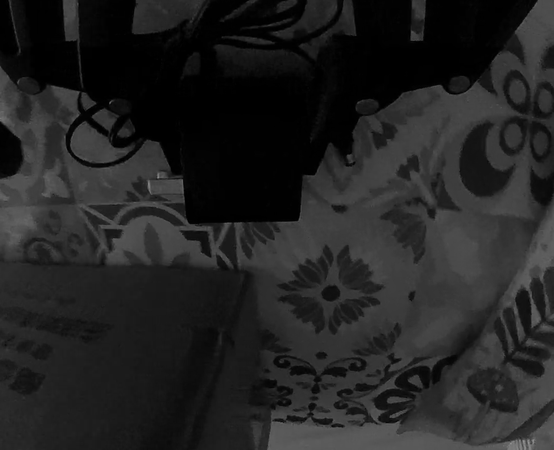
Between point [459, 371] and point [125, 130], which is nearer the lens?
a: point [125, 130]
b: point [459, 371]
a
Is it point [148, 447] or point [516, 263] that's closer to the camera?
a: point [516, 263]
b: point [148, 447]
b
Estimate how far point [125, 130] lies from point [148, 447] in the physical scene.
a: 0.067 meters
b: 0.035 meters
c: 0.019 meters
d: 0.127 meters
d
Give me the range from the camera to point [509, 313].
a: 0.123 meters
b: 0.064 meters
a
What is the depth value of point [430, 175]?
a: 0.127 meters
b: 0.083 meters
a
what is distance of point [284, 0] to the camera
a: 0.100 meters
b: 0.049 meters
a
